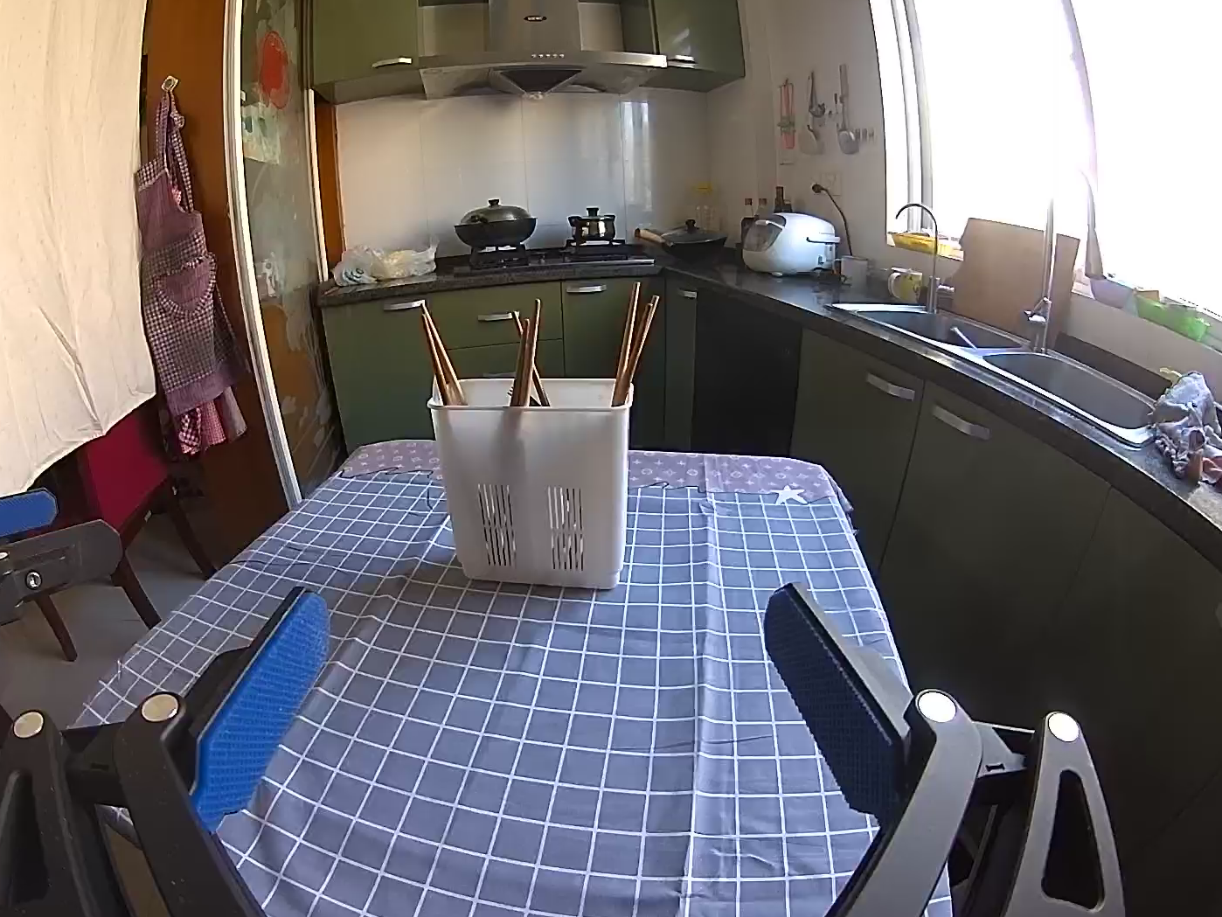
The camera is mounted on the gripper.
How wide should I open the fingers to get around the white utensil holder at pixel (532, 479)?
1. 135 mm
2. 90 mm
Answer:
1. 135 mm
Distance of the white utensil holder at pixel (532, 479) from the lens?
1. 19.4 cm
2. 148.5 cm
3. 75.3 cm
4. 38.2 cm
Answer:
4. 38.2 cm
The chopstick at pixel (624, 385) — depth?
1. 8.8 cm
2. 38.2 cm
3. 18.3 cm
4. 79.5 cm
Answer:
2. 38.2 cm
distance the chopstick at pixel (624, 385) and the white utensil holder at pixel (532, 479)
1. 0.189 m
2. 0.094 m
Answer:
2. 0.094 m
